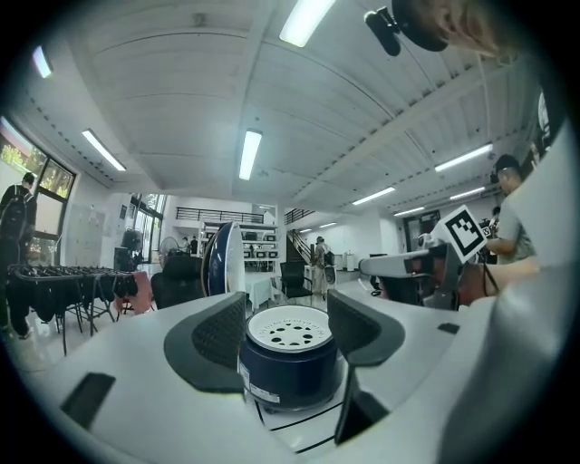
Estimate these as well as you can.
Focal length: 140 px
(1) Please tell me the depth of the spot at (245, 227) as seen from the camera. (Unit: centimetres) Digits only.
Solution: 342
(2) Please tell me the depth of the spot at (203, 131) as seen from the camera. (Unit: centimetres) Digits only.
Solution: 156
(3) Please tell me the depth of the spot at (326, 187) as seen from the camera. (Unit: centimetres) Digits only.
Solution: 349
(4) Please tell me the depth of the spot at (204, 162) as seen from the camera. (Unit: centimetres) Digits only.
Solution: 223
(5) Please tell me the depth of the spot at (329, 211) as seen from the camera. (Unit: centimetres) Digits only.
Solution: 486
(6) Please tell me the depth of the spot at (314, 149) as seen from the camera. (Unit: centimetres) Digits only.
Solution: 214
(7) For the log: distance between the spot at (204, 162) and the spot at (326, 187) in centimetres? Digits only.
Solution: 291
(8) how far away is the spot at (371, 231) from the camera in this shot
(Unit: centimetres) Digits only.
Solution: 486
